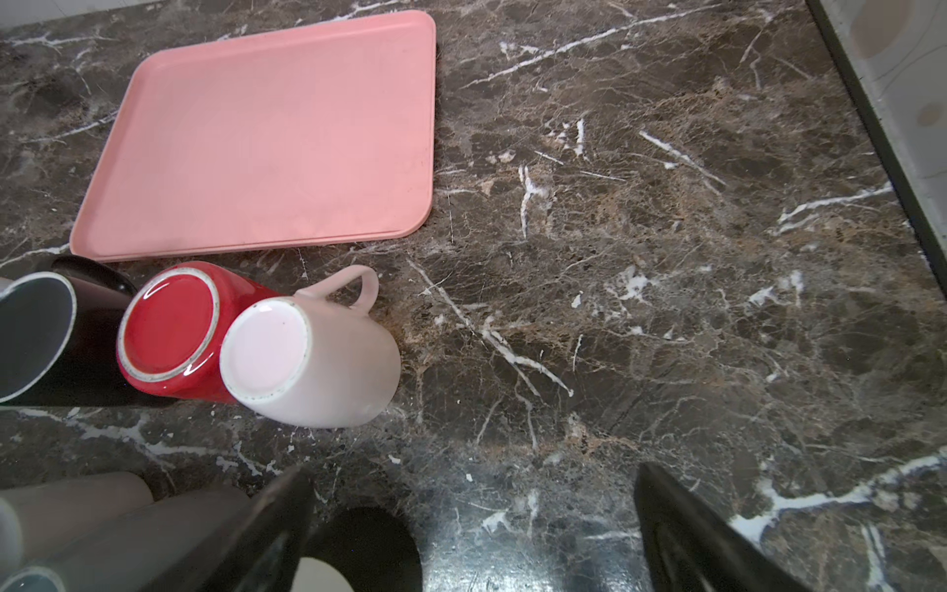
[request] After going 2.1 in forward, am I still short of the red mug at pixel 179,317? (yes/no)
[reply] Yes
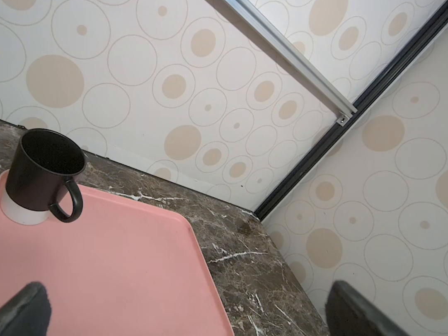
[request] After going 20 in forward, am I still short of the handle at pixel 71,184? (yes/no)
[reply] No
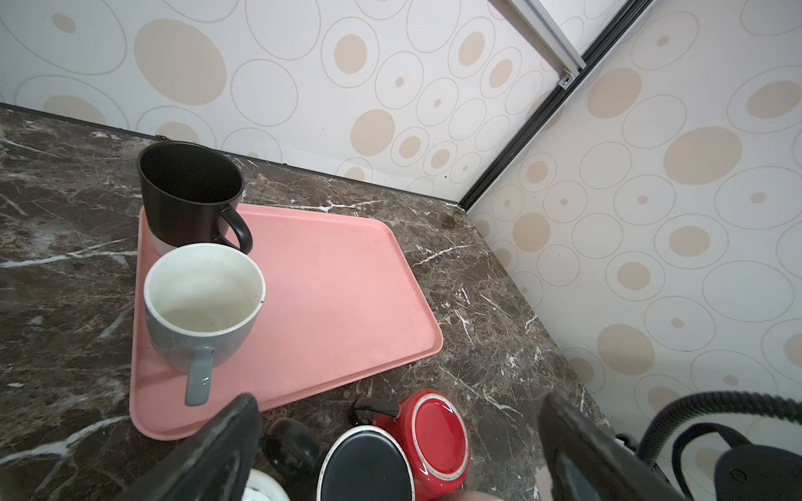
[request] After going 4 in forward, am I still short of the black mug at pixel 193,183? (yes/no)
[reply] Yes
